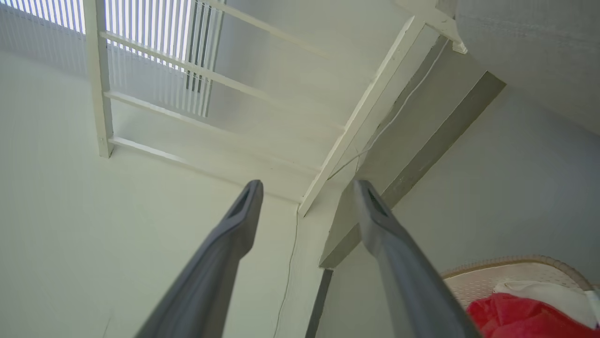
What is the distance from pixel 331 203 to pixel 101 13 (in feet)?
3.482

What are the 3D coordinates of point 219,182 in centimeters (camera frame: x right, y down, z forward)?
(-34.5, 6.1, 99.2)

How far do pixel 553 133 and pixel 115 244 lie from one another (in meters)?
1.348

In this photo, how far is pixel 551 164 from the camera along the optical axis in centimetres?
40.6

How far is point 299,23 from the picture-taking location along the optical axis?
2.369 feet

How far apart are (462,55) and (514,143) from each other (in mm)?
301

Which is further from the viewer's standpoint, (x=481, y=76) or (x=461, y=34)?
(x=481, y=76)

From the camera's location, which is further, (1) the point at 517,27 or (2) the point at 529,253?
(2) the point at 529,253

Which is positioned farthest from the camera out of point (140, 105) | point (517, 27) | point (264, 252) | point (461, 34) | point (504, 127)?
point (264, 252)

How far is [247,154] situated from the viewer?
1022mm

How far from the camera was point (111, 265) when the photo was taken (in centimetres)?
87.0

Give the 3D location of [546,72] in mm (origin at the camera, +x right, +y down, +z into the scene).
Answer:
(238, -92, 208)

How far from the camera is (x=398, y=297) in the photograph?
63mm

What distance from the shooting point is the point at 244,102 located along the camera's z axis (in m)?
0.910

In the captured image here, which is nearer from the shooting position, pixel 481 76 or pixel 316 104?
pixel 481 76

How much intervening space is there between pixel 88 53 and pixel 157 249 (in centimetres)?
72.3

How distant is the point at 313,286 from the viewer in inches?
42.19

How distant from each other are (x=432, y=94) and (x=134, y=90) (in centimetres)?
105.8

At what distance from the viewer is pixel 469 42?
0.333 m

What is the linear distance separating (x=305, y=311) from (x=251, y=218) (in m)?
1.160

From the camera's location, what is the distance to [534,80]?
9.23 inches

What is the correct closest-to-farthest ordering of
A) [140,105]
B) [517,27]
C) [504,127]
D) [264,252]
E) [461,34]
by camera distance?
[517,27] → [461,34] → [504,127] → [140,105] → [264,252]

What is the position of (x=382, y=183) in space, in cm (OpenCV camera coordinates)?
(29.3, 5.5, 80.7)
